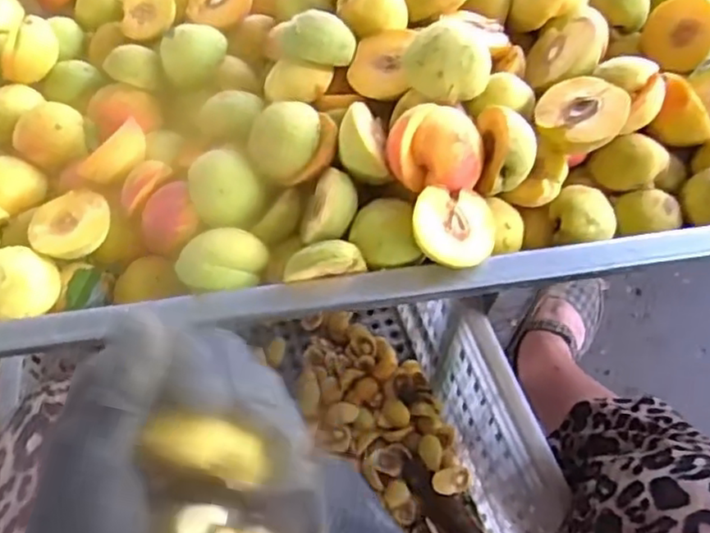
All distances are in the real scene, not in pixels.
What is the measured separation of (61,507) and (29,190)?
1.126ft

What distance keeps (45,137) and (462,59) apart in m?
0.337

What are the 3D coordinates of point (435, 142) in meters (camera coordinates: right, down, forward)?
(0.055, -0.085, 0.452)

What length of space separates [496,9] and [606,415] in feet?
1.235

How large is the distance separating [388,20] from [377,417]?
502 mm

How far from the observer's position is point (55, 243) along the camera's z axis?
47.1cm

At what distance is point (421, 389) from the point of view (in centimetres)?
87.5

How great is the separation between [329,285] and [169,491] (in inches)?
8.45

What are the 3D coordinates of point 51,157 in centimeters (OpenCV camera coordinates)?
(-25.5, -9.2, 53.3)

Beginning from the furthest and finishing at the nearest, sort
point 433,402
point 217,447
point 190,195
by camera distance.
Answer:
1. point 433,402
2. point 190,195
3. point 217,447

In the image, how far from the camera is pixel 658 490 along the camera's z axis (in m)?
0.455

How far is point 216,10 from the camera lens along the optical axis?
59.0cm

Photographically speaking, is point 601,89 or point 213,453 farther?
point 601,89

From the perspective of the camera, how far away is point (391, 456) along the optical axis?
31.68 inches

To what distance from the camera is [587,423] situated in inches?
24.40

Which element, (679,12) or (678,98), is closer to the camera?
(678,98)

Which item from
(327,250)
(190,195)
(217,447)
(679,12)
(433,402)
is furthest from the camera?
(433,402)

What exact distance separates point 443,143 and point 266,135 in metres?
0.130

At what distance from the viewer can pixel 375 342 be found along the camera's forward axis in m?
0.902

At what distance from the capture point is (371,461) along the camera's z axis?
2.646 feet

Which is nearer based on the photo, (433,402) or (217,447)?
(217,447)

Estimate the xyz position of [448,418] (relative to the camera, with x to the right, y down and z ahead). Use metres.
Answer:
(0.118, 0.193, 0.835)

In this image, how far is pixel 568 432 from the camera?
0.633 m
